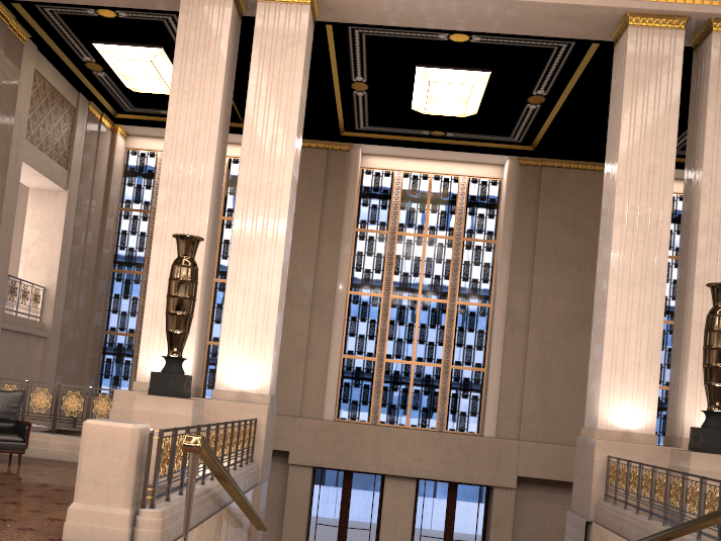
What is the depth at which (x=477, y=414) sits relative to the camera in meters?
18.3

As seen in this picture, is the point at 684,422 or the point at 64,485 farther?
the point at 684,422

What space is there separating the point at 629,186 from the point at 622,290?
1315 millimetres

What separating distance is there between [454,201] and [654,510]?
31.3 ft

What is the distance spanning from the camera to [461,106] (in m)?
15.6

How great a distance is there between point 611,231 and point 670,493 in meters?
4.01

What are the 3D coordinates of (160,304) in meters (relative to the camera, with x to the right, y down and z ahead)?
(-2.57, 0.44, 11.30)

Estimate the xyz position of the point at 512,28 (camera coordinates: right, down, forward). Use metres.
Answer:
(2.04, -3.26, 12.46)

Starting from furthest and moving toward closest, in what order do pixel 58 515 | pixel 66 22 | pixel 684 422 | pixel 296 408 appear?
pixel 296 408, pixel 66 22, pixel 684 422, pixel 58 515

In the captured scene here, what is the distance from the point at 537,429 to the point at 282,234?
842 cm

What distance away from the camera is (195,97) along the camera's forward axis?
11695mm

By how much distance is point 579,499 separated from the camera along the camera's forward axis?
36.5ft

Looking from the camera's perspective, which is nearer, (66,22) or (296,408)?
(66,22)

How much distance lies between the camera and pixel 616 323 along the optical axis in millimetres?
11155

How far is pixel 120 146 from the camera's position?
18.9 m

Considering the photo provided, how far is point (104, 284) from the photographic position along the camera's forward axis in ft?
60.7

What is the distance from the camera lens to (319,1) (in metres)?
12.1

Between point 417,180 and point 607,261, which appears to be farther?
point 417,180

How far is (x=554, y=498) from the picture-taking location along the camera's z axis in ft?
57.9

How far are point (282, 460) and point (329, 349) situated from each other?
8.08 ft

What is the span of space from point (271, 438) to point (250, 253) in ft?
7.94

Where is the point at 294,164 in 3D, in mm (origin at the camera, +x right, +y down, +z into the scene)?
(-860, -1374, 11677)

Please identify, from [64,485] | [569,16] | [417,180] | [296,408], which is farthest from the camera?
[417,180]
